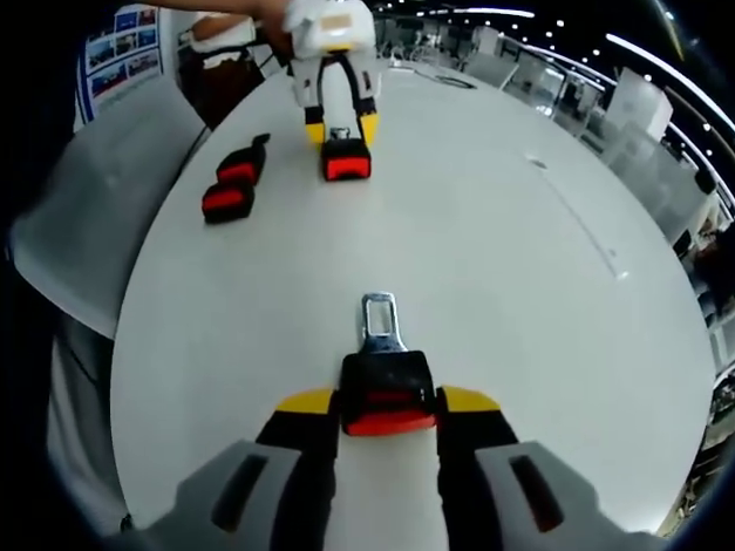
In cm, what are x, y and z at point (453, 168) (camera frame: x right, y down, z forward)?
(10.9, -13.9, 28.5)

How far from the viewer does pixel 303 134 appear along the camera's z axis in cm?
32.9

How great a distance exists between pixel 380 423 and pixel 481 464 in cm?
6.6

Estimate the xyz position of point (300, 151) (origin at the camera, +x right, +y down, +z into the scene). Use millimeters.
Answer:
(-90, -164, 293)

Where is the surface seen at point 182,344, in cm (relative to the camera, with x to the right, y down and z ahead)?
(-14.0, 5.0, 14.3)

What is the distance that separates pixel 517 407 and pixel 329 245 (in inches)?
7.41

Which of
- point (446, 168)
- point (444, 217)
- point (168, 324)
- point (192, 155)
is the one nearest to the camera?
point (168, 324)

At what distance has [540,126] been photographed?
55.4 centimetres

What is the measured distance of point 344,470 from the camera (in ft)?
0.355

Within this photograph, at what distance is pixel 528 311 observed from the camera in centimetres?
17.1

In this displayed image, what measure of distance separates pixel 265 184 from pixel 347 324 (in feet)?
0.622

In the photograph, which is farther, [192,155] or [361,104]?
[192,155]

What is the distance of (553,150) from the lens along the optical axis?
416mm

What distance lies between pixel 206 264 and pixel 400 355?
0.580 ft

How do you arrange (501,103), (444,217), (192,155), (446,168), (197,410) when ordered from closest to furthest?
1. (197,410)
2. (444,217)
3. (446,168)
4. (192,155)
5. (501,103)

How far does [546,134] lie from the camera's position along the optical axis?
0.500m

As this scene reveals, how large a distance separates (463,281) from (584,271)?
17.0cm

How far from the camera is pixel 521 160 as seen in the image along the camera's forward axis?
1.103 ft

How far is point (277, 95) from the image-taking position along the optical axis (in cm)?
50.7

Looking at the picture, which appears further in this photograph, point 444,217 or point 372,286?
point 444,217

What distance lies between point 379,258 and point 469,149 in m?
0.272

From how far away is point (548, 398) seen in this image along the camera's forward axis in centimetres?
12.9

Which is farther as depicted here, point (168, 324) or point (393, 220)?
point (393, 220)
